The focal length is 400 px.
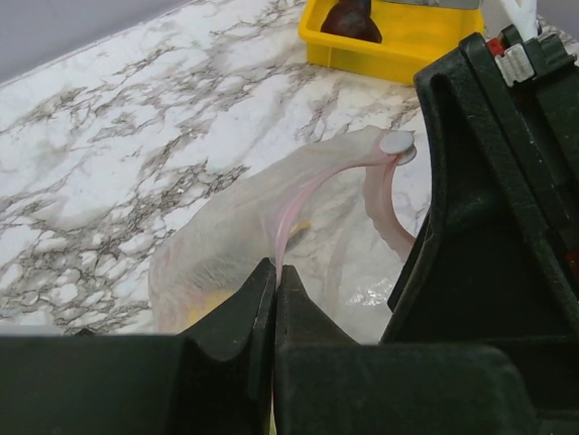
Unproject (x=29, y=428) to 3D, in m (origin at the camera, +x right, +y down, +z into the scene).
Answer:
(-0.019, 0.015, 0.028)

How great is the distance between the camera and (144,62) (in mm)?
596

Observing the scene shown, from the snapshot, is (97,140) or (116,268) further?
(97,140)

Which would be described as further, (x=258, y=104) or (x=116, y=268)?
(x=258, y=104)

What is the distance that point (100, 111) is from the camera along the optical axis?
0.554 meters

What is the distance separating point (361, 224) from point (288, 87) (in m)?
0.237

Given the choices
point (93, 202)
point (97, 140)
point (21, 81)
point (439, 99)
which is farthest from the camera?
point (21, 81)

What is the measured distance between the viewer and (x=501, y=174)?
9.7cm

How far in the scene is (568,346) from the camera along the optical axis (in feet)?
0.343

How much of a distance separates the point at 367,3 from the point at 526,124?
1.894 ft

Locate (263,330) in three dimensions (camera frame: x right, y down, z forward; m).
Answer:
(-0.005, 0.024, 0.083)

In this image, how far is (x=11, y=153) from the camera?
52.1 cm

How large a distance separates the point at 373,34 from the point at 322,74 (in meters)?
0.088

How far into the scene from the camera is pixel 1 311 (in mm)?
428

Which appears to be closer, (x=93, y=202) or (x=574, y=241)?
(x=574, y=241)

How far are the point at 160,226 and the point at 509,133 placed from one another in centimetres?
43.4

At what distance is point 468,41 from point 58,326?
46.6 centimetres

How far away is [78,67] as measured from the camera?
592 mm

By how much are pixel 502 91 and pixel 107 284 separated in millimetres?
445

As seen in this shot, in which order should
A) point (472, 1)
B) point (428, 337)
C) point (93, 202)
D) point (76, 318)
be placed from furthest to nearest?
1. point (93, 202)
2. point (76, 318)
3. point (472, 1)
4. point (428, 337)

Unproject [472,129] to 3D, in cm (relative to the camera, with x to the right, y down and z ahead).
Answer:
(4.6, -2.2, 9.9)

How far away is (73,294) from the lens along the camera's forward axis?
0.437m

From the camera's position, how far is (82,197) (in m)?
0.492
